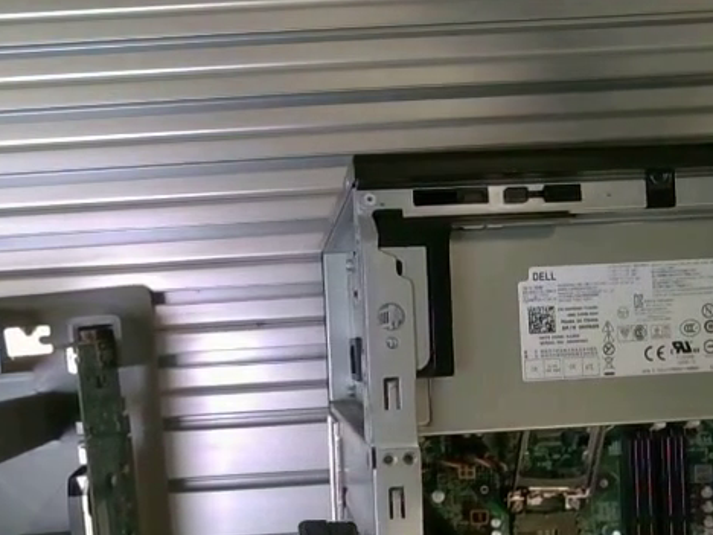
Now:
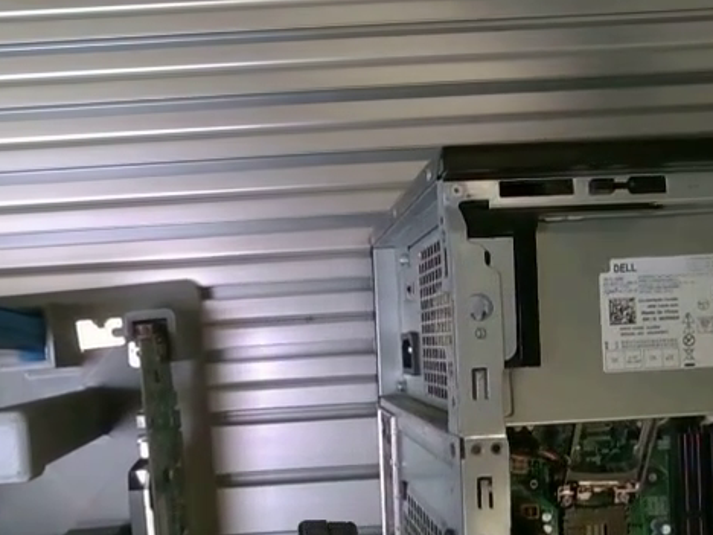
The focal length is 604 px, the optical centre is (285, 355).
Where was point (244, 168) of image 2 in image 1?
[195, 173]
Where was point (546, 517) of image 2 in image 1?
[495, 523]
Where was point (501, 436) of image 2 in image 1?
[414, 446]
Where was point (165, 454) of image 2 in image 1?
[109, 460]
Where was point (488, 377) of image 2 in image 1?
[400, 386]
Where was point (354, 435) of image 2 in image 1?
[305, 439]
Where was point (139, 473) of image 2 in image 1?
[80, 479]
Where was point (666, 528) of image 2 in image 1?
[616, 534]
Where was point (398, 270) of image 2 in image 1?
[346, 275]
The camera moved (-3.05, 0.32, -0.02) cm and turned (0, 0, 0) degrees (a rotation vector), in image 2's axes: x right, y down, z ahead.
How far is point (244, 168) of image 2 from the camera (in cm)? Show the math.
In image 1: (195, 173)
Lens distortion: small
With the camera's turn undone = (195, 173) rotated by (0, 0, 0) degrees = (195, 173)
Shift in x = 195 - 244 = -49 px
Pixels from centre = 195 - 285 = -90 px
Depth = (focal length · move right - pixels from centre · move ahead) / shift = (604 · (-3.05) - (-90) · (-0.02)) / (-49) = (-1842.2 - 1.8) / (-49) = -1844 / (-49) = 37.6 cm
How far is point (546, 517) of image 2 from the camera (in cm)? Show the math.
In image 1: (495, 523)
Lens distortion: small
With the camera's turn undone = (495, 523) rotated by (0, 0, 0) degrees = (495, 523)
Shift in x = 495 - 546 = -51 px
Pixels from centre = 495 - 285 = 210 px
Depth = (focal length · move right - pixels from centre · move ahead) / shift = (604 · (-3.05) - 210 · (-0.02)) / (-51) = (-1842.2 - (-4.2)) / (-51) = -1838 / (-51) = 36.0 cm
